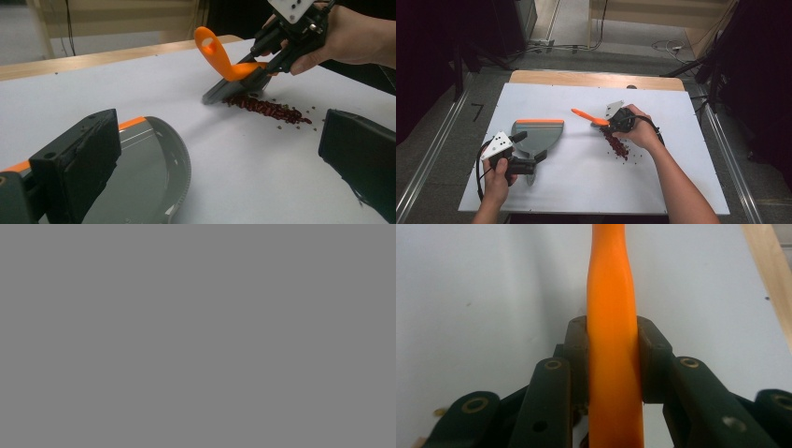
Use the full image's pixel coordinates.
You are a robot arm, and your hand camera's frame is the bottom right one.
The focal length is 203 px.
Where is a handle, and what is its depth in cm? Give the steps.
Pixel: (611, 294)
Opposite edges: (588, 336), (637, 335)
Span in the image = √((637 - 588)² + (336 - 335)²) = 49 px
Physical span ≈ 2.1 cm
Distance from the camera = focal length · physical span / span in the image = 203 · 2.1 / 49 = 8.7 cm
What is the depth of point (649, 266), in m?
0.182
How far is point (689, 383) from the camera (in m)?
0.063
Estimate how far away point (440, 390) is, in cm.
11.6
